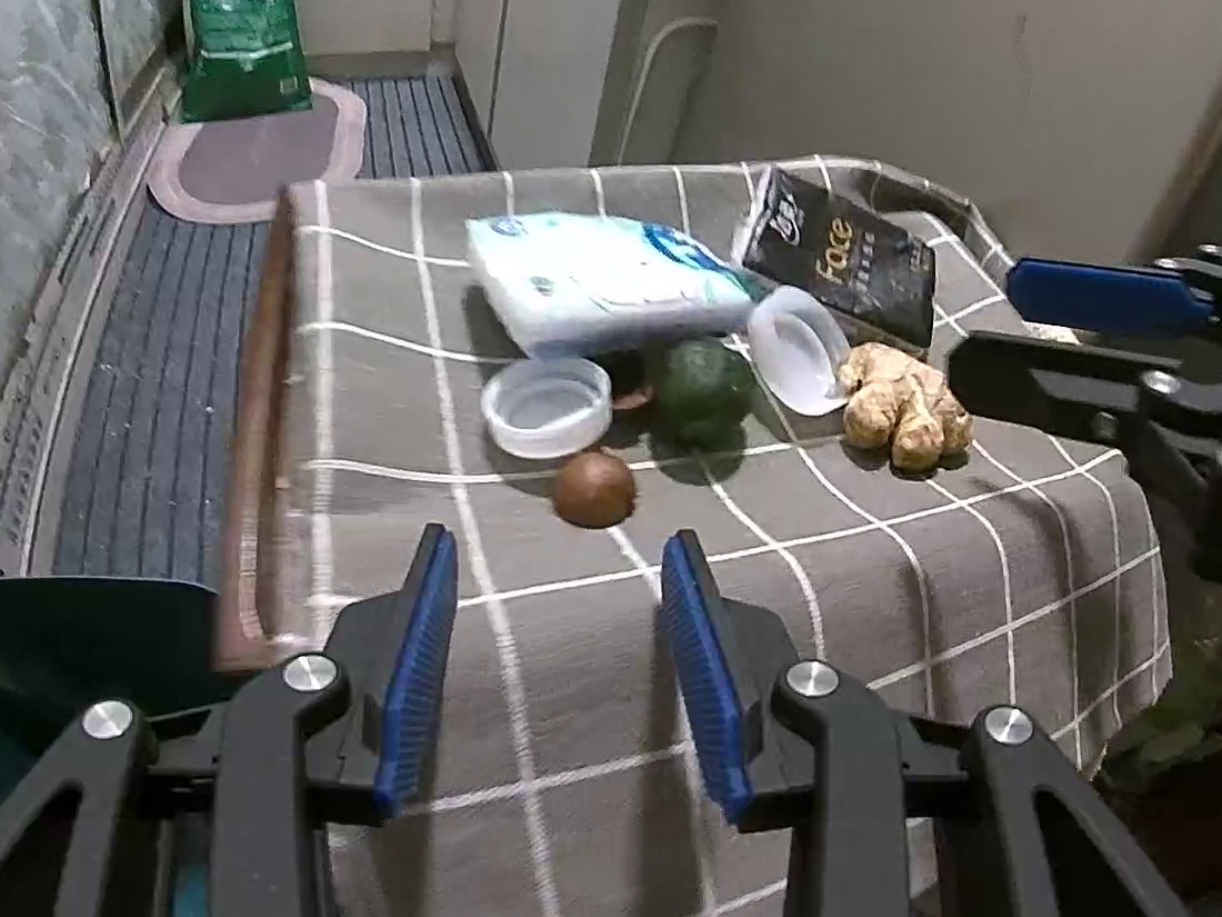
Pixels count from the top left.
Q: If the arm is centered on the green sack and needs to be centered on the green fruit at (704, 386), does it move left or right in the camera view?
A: right
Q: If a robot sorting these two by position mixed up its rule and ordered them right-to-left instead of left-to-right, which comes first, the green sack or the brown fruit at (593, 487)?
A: the brown fruit
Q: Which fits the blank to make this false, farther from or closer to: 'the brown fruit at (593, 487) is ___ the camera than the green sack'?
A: farther from
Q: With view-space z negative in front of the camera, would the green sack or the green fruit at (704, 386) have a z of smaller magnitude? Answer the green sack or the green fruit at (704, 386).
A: the green fruit
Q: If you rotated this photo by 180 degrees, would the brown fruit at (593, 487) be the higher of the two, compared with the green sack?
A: yes
